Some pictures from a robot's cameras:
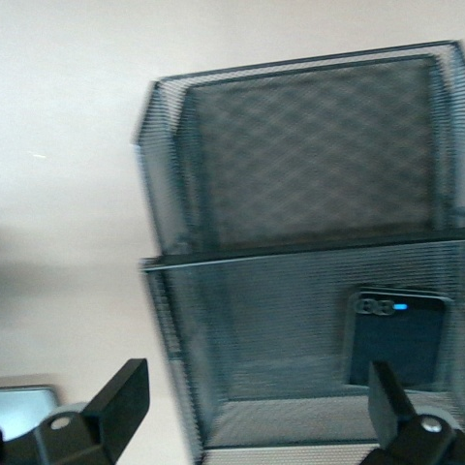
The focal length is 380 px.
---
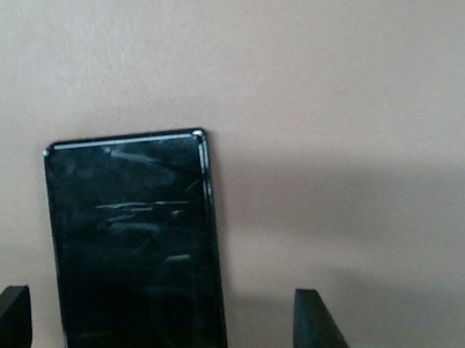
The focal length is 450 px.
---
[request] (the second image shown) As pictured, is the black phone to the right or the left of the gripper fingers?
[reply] Left
